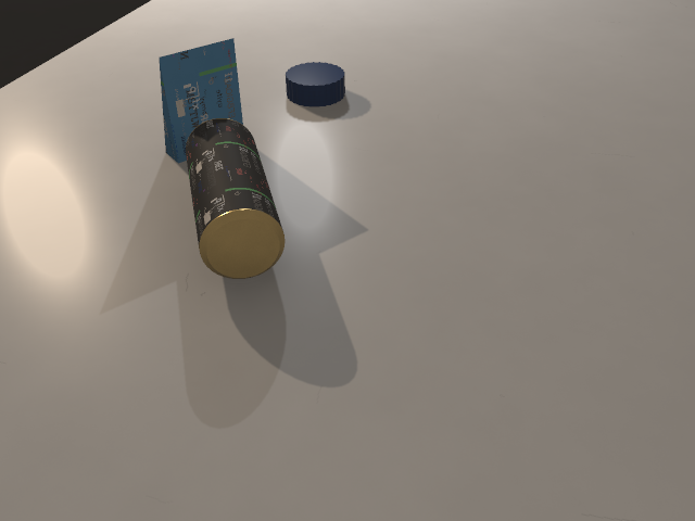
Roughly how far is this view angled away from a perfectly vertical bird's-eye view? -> 52 deg
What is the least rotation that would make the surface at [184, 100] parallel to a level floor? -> 90 deg
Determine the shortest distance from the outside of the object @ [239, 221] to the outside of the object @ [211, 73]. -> 34 millimeters
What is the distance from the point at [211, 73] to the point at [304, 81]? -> 120 millimeters
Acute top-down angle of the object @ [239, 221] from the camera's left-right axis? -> 75 deg
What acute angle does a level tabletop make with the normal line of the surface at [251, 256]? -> 0 deg
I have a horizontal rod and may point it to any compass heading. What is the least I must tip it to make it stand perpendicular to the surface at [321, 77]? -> 90 deg
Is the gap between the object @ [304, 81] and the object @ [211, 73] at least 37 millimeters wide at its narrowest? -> Yes
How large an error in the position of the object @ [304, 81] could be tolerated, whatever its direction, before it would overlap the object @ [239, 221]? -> 129 millimeters
